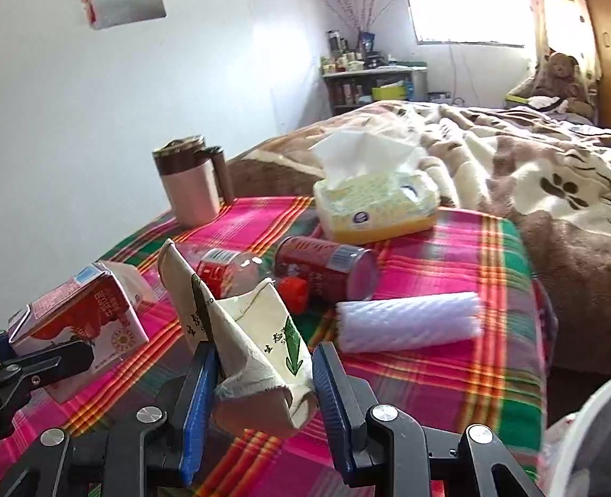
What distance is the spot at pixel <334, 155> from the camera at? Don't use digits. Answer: Thirty-seven centimetres.
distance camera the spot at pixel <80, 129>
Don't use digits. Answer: One hundred one centimetres.
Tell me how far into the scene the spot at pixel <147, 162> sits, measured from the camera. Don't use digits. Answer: One hundred thirty centimetres.
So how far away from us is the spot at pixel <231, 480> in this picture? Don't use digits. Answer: Sixteen centimetres.
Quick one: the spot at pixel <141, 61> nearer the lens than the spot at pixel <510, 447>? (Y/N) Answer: N.
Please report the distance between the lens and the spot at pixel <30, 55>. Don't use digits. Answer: Seventy-four centimetres.
